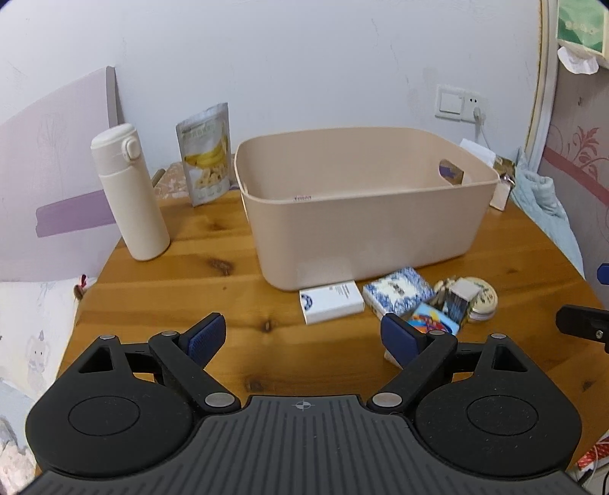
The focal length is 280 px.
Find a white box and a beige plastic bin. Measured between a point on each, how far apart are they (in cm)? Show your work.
White box: at (330, 302), depth ≈ 27.4 cm
Beige plastic bin: at (365, 213), depth ≈ 23.8 cm
Offset in the image plane ≈ 8.6 cm
Depth offset = 27.4 − 23.8 = 3.6 cm
Distance = √(offset in the image plane² + depth offset²) = √(8.6² + 3.6²) = 9.3 cm
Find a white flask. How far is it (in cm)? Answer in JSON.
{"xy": [129, 192], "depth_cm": 29.0}
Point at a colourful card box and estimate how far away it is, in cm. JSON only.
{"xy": [432, 320], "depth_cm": 23.9}
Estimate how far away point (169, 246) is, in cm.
37.8
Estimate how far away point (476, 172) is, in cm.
31.2
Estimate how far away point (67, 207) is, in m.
0.55
